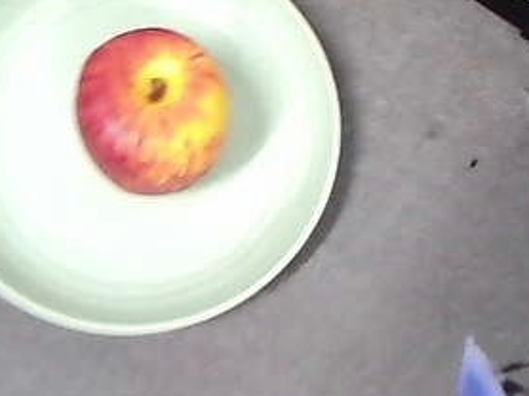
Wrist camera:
Operator: Determine the physical width of the apple at pixel (x=151, y=88).
(1) 1.3 inches
(2) 2.6 inches
Robot: (2) 2.6 inches
Operator: What's the as-the-crow-flies distance from the apple at pixel (x=151, y=88) to the pale green plate at pixel (x=88, y=256)?
(1) 1.8 inches
(2) 3.9 inches
Robot: (2) 3.9 inches
